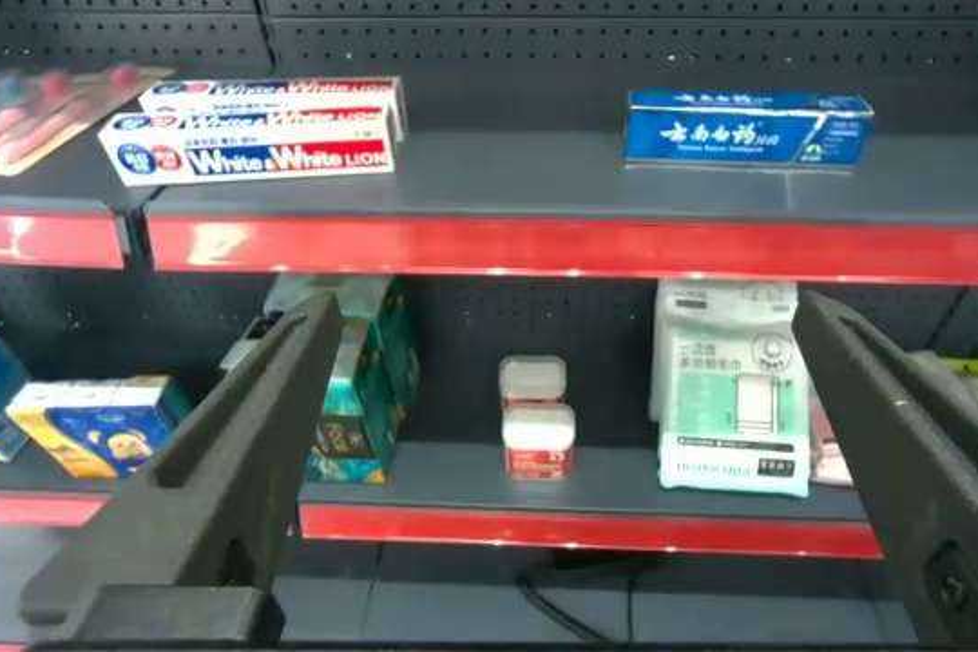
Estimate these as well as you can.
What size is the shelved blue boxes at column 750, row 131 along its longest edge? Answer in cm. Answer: 18.0
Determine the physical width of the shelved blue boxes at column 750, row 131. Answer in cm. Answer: 5.4
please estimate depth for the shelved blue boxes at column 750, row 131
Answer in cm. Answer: 45.1
